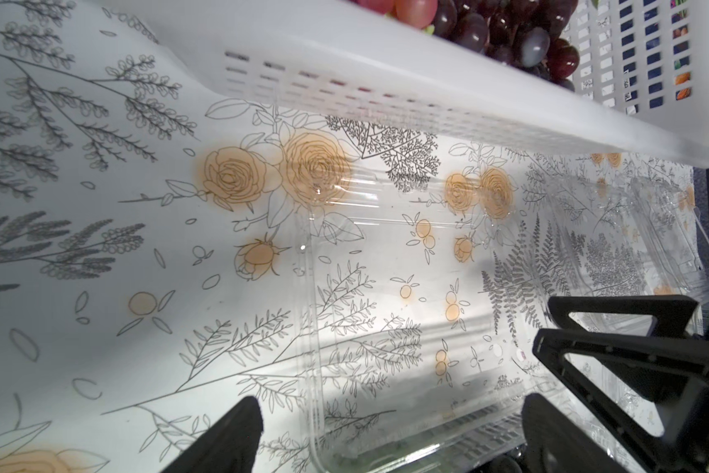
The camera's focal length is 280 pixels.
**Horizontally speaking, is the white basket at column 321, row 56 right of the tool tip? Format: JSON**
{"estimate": false}

